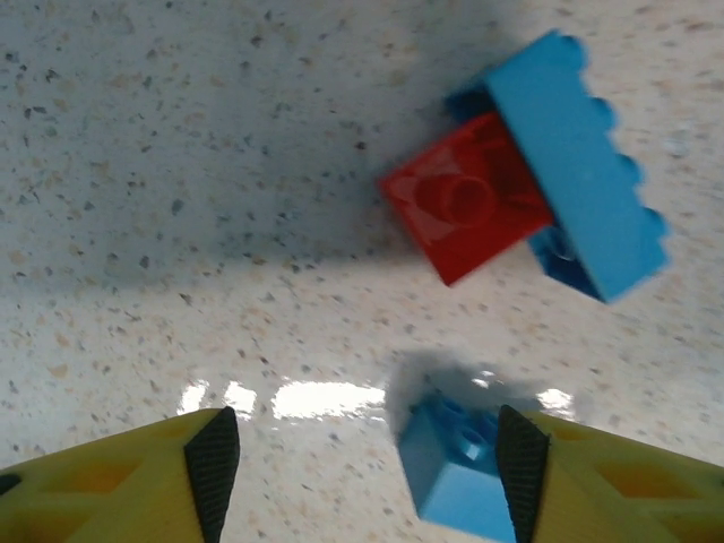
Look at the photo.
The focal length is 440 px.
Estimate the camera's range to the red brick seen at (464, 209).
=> 11.0 cm
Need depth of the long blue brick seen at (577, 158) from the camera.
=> 9.9 cm
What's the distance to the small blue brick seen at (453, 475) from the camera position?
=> 11.6 cm
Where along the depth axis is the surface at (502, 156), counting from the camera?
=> 10.9 cm
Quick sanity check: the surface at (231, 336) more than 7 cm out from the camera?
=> yes
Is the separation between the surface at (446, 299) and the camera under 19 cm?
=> yes
